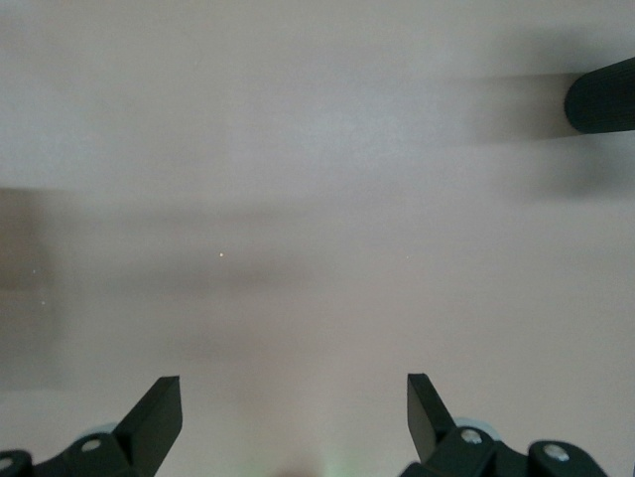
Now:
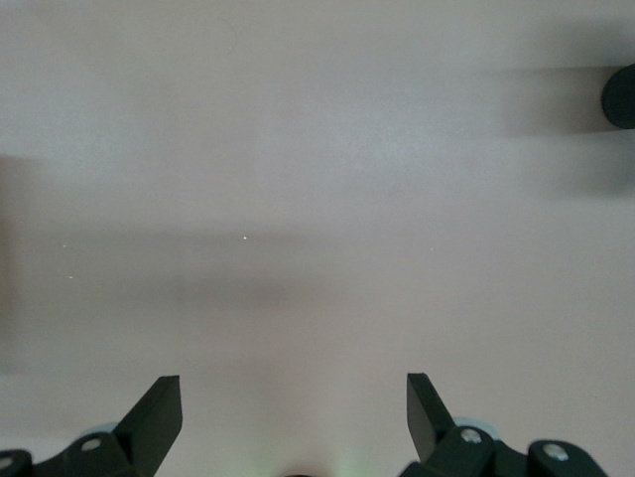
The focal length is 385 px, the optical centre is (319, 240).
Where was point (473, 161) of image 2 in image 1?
[445, 169]
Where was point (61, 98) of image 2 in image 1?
[21, 120]
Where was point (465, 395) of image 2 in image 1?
[445, 395]
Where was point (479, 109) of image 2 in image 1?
[449, 118]
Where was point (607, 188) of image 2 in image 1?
[573, 191]
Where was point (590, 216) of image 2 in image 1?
[558, 218]
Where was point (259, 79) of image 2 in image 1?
[227, 94]
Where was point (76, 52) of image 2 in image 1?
[34, 71]
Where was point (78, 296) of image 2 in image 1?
[54, 320]
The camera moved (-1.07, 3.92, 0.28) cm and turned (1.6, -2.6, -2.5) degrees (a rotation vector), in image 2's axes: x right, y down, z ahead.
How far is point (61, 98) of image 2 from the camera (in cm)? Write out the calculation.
Same point in image 1: (21, 120)
Lens distortion: small
Corrected for the turn = (21, 120) rotated by (-1.6, 2.6, 2.5) degrees = (55, 123)
Disparity in y = 123 - 98 = 25 px
Pixels from centre = 123 - 240 = -117 px
Depth = (focal length * move down - pixels from centre * move ahead) / disparity = (385 * 3.92 - (-117) * 0.28) / 25 = (1509.2 - (-32.76)) / 25 = 1541.96 / 25 = 61.7 cm
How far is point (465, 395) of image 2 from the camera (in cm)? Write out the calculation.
Same point in image 1: (445, 395)
Lens distortion: small
Corrected for the turn = (445, 395) rotated by (-1.6, 2.6, 2.5) degrees = (459, 416)
Disparity in y = 416 - 395 = 21 px
Pixels from centre = 416 - 240 = 176 px
Depth = (focal length * move down - pixels from centre * move ahead) / disparity = (385 * 3.92 - 176 * 0.28) / 21 = (1509.2 - 49.28) / 21 = 1459.92 / 21 = 69.5 cm
